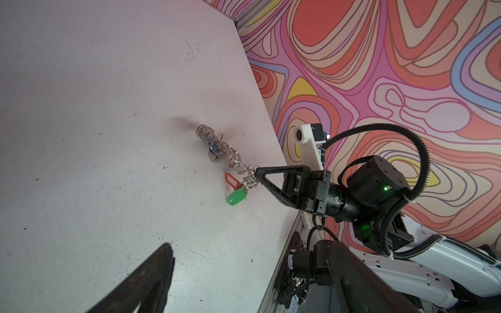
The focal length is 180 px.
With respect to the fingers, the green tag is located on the left.
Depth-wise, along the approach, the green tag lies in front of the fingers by 23.6 centimetres.
